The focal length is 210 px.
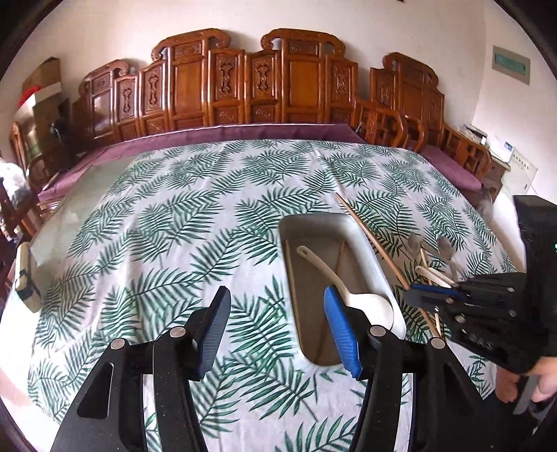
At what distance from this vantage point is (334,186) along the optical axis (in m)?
0.466

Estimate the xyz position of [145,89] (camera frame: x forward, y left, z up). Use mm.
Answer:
(936, 854, 948)

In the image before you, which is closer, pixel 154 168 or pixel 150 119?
pixel 154 168

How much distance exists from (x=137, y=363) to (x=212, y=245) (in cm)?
27.5

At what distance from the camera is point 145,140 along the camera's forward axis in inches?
40.15

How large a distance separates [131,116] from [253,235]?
139.3 cm

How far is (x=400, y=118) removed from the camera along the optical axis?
69.8 centimetres

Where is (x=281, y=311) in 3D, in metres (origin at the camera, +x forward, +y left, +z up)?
(0.260, -0.005, -0.094)

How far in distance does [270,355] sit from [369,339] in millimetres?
178

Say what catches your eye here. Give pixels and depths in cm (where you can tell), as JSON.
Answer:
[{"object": "white ceramic soup spoon", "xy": [361, 299], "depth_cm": 22.9}, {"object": "shallow grey rectangular tray", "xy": [361, 243], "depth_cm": 29.2}, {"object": "thin pale chopstick", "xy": [294, 296]}]

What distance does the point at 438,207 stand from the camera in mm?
444

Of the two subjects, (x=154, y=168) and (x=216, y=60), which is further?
(x=216, y=60)

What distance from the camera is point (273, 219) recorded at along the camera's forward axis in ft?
1.239

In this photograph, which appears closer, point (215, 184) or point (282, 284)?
point (282, 284)

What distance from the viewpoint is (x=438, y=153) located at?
1.058 meters

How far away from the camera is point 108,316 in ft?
0.736

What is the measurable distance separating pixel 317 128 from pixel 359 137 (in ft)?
0.777

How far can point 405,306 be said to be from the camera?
0.261 meters
